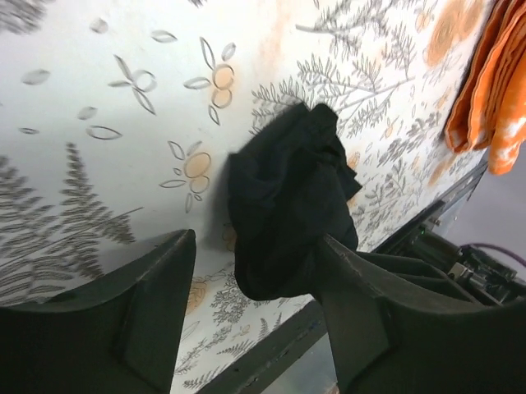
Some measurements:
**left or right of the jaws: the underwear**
Right

